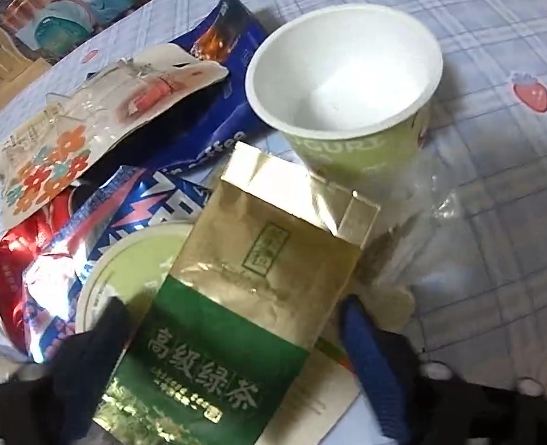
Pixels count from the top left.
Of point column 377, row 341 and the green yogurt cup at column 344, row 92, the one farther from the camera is the green yogurt cup at column 344, row 92.
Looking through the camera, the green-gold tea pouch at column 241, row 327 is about 10.5 centimeters away.
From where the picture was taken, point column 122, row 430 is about 9.7 centimeters away.
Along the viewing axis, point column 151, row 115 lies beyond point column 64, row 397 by 11.4 centimeters.
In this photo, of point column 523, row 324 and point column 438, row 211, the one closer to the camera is point column 523, row 324.
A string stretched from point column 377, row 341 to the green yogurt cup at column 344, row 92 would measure 14.0 centimeters.
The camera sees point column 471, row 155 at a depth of 15.4 centimeters.
